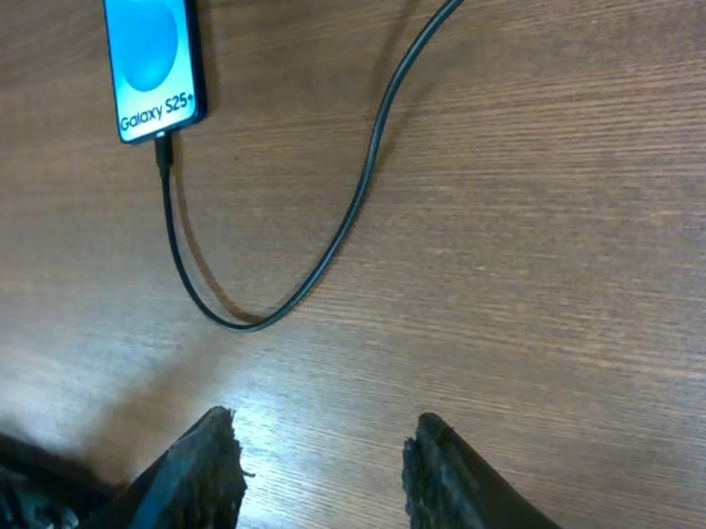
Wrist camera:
Query: Which way should I jog the tool to line it up with the phone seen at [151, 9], left or right?
Result: left
Query: Do the fingers need to come up or go down in the wrist cam's view to aim at the phone?
Result: up
Query: What advance is still needed to bring the fingertips level with the phone? No need to be exact.
Result: roughly 27cm
